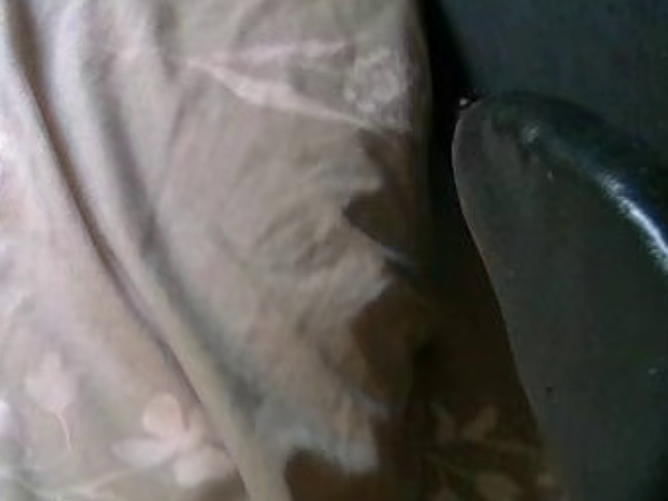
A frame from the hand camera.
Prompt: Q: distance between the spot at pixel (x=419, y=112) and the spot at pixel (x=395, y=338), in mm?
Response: approx. 138 millimeters

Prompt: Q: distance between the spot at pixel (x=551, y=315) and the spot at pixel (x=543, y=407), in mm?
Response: approx. 11 millimeters

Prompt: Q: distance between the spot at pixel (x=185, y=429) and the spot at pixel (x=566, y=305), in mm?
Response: approx. 209 millimeters

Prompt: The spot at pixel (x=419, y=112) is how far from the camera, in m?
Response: approx. 0.417 meters

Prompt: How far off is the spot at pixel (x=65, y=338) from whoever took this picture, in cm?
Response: approx. 29.3 centimeters

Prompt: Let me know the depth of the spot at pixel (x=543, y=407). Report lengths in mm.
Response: approx. 88 millimeters

